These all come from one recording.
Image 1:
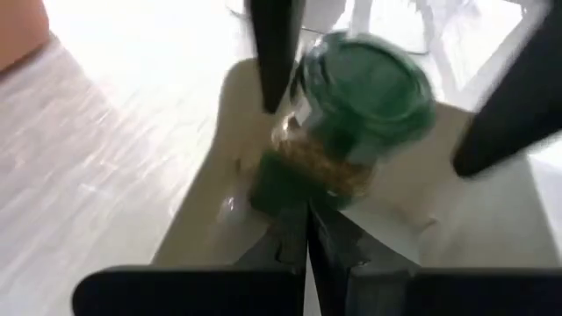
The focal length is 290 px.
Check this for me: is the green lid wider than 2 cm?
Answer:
yep
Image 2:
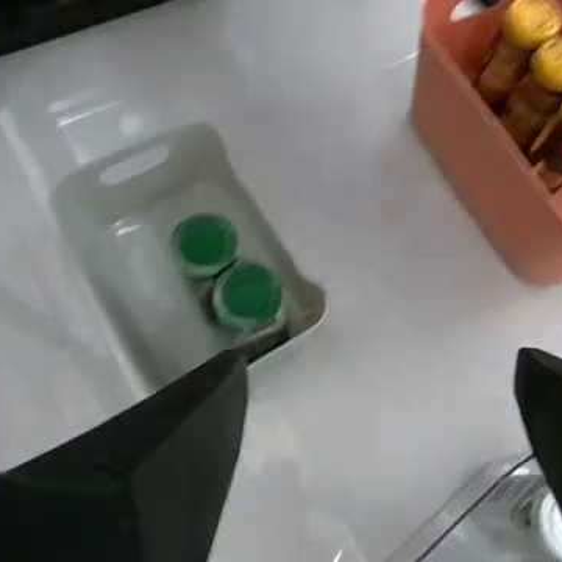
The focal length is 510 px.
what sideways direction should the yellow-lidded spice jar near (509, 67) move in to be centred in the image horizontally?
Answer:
left
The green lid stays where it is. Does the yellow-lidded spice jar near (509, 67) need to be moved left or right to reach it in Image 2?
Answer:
left
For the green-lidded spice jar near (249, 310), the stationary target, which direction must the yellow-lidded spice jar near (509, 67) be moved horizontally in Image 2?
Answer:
left
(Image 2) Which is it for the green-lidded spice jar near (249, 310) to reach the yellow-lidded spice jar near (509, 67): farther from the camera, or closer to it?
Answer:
farther
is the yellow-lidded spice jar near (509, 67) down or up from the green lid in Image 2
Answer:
up
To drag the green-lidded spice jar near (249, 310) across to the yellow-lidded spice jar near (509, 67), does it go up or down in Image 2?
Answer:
up
